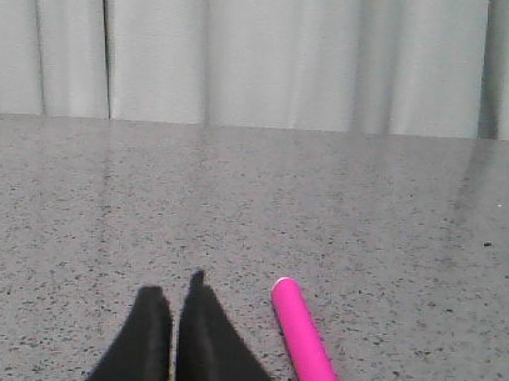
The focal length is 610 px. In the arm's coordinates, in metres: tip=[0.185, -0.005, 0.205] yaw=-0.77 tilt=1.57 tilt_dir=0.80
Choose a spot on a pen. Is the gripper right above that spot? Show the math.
Pen: at (310, 354)
Where the gripper would land: below the picture
Gap right in the picture ~ 0.066 m
Gap up in the picture ~ 0.122 m
Picture right, in the arm's axes = (cos(yaw), sin(yaw)) = (cos(-0.77), sin(-0.77)) = (0.718, -0.696)
Picture up, in the arm's axes = (-sin(yaw), cos(yaw)) = (0.696, 0.718)
Move = gap right * picture right + gap up * picture up = 0.066 * (0.718, -0.696) + 0.122 * (0.696, 0.718) = (0.132, 0.042) m
New position = tip + move = (0.185, -0.005) + (0.132, 0.042) = (0.317, 0.037) m
Distance to move = sqrt(0.132**2 + 0.042**2) = 0.139 m
Lined up (within 0.02 m)? 0.139 >= 0.02, so no
